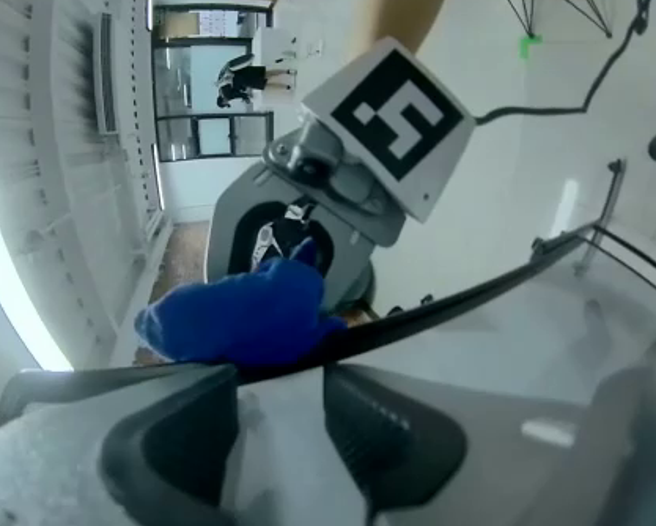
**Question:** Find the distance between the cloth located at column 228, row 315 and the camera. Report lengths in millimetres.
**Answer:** 105

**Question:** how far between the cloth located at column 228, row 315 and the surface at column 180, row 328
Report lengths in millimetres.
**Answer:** 25

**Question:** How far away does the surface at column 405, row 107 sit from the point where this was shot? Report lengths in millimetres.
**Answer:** 121

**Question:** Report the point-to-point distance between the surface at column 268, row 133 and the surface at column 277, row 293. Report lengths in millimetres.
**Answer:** 5333

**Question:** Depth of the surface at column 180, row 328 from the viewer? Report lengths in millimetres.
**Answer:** 98

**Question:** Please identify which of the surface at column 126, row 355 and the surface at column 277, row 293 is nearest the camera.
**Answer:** surface at column 277, row 293

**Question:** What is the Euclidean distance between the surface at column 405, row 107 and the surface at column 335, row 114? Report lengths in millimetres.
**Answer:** 40

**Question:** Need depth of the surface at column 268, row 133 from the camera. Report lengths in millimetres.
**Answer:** 4513

